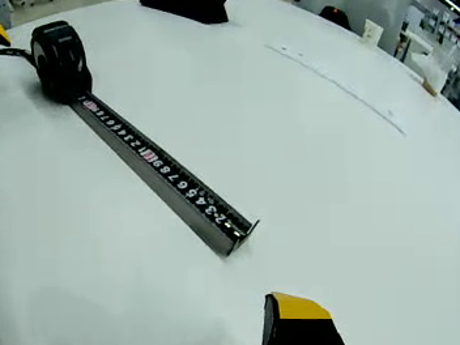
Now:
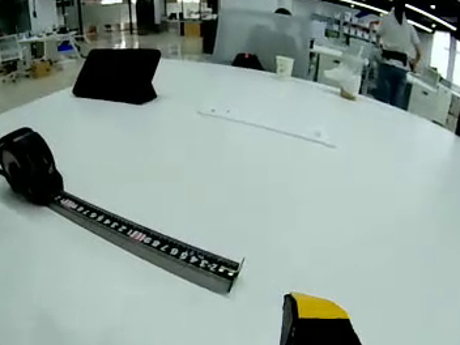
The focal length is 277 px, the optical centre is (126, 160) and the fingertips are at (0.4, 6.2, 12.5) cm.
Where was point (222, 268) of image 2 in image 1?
[229, 223]
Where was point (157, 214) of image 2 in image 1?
[182, 139]
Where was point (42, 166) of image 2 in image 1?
[70, 62]
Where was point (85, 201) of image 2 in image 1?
[107, 106]
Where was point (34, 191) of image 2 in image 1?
[56, 86]
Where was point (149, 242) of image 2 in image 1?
[159, 166]
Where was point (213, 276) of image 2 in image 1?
[216, 229]
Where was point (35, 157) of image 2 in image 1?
[63, 51]
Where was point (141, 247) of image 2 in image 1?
[149, 170]
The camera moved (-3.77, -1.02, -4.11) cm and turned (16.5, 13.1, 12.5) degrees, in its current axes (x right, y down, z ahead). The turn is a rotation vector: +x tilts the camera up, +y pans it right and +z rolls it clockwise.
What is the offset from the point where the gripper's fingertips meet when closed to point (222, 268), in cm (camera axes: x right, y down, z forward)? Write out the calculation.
Same point in image 1: (229, 223)
Lens distortion: too large to triangulate
Estimated depth ≈ 21.0 cm
Right of the camera ≈ 8.0 cm
Down from the camera ≈ 9.0 cm
Offset = (right, down, depth) - fingertips = (8.0, 9.0, 21.0) - (0.4, 6.2, 12.5) = (7.6, 2.8, 8.5) cm
Between the fingers? no
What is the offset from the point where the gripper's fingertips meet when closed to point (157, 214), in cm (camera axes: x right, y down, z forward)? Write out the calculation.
Same point in image 1: (182, 139)
Lens distortion: small
With the camera's turn undone = (182, 139) rotated by (-16.5, -13.1, -12.5) degrees = (121, 214)
Parallax in x = 121 - 157 = -36 px
Pixels from centre = 121 - 126 = -5 px
Depth = (focal length · move right - pixels from centre · move ahead) / parallax = (277 · (-3.77) - (-5) · (-4.11)) / (-36) = (-1044.29 - 20.55) / (-36) = -1064.84 / (-36) = 29.6 cm
Right of the camera = (x - centre x) · depth / focal length = (157 - 126) · 29.6 / 277 = 3.3 cm
Down from the camera = (y - centre y) · depth / focal length = (214 - 160) · 29.6 / 277 = 5.8 cm
Offset = (right, down, depth) - fingertips = (3.3, 5.8, 29.6) - (0.4, 6.2, 12.5) = (2.9, -0.4, 17.1) cm
Between the fingers? no
